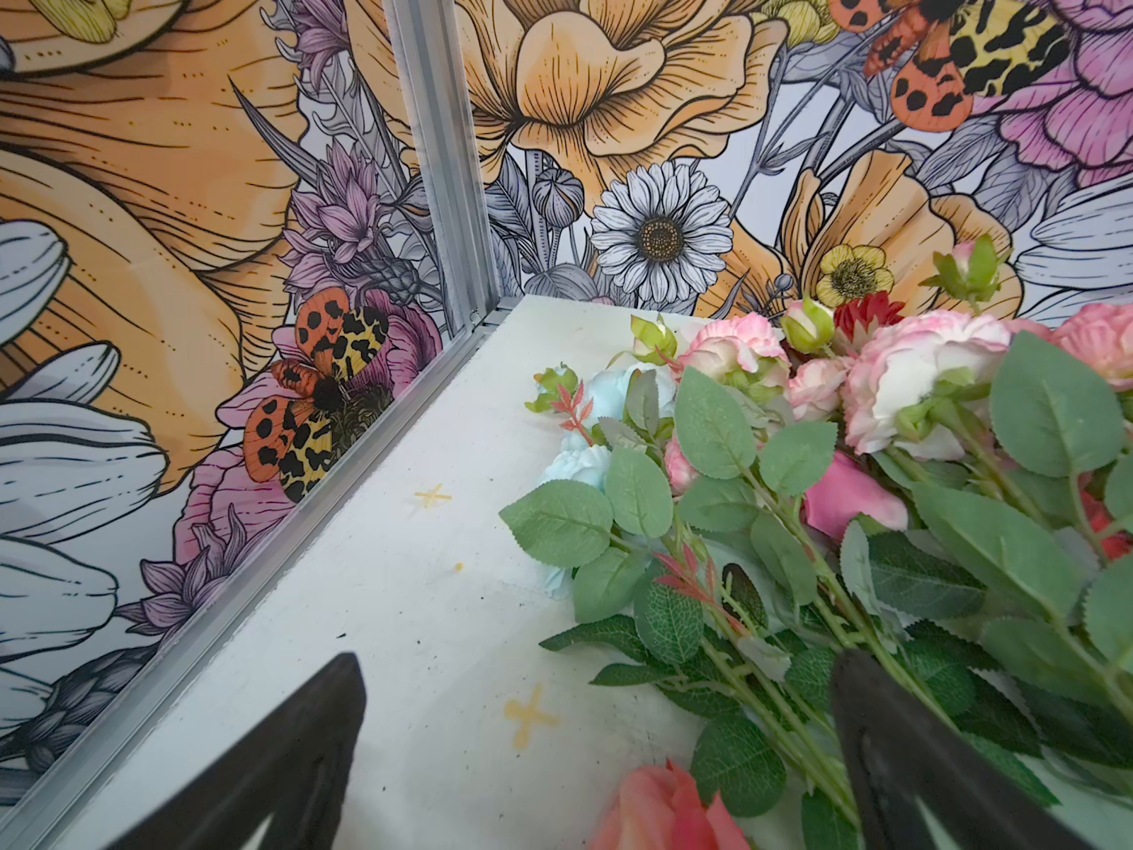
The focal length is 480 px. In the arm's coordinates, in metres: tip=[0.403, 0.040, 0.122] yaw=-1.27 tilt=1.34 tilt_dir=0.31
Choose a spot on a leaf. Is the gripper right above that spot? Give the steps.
Leaf: pixel (738, 768)
Going straight down, the gripper lands at: (610, 791)
Offset right in the image ≈ 0.046 m
Offset up in the image ≈ 0.013 m
Image right, in the arm's axes = (cos(yaw), sin(yaw)) = (cos(-1.27), sin(-1.27)) = (0.296, -0.955)
Image up, in the arm's axes = (-sin(yaw), cos(yaw)) = (0.955, 0.296)
Move = offset right × image right + offset up × image up = 0.046 × (0.296, -0.955) + 0.013 × (0.955, 0.296) = (0.026, -0.040) m
New position = tip + move = (0.403, 0.040) + (0.026, -0.040) = (0.429, 0.000) m
Distance to move = √(0.026² + (-0.040)²) = 0.048 m
Lined up (within 0.02 m)? 0.048 ≥ 0.02, so no
